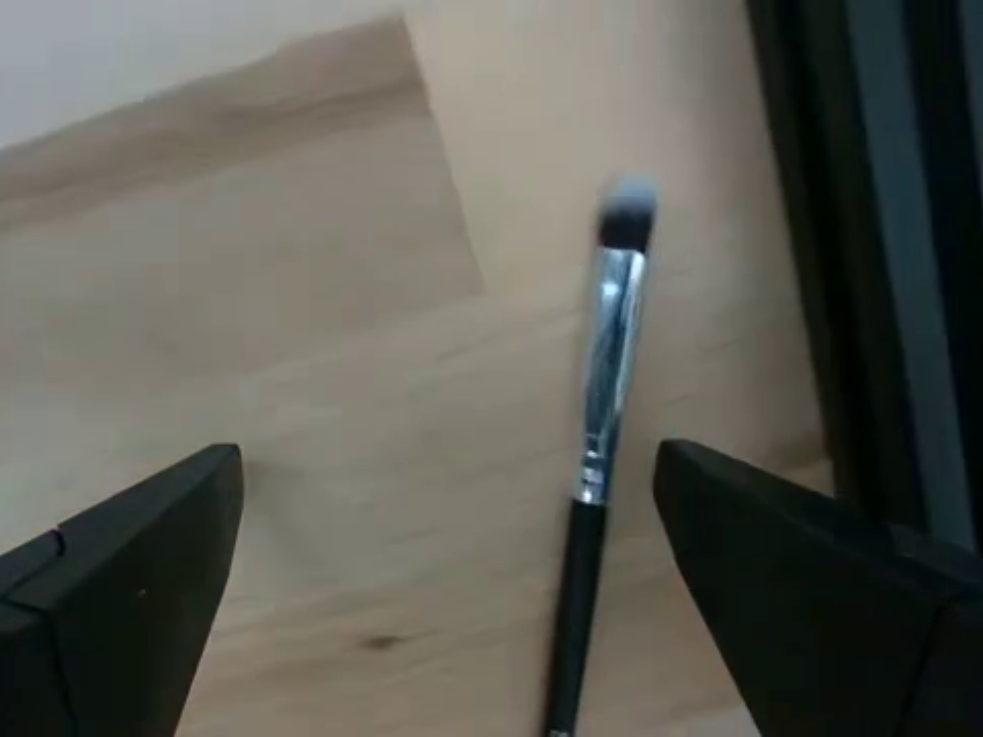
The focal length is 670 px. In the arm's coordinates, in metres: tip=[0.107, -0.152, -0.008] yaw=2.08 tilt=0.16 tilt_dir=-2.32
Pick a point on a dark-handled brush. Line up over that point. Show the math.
Dark-handled brush: pixel (592, 482)
Spot straight below the gripper: (466, 462)
Offset right in the image ≈ 0.022 m
Offset up in the image ≈ -0.003 m
Image right, in the arm's axes = (cos(yaw), sin(yaw)) = (cos(2.08), sin(2.08)) = (-0.487, 0.873)
Image up, in the arm's axes = (-sin(yaw), cos(yaw)) = (-0.873, -0.487)
Move = offset right × image right + offset up × image up = 0.022 × (-0.487, 0.873) + (-0.003) × (-0.873, -0.487) = (-0.008, 0.021) m
Target = tip + move = (0.107, -0.152) + (-0.008, 0.021) = (0.099, -0.131) m
Length of the move = √((-0.008)² + 0.021²) = 0.022 m
Lined up already (within 0.02 m)? 0.022 ≥ 0.02, so no
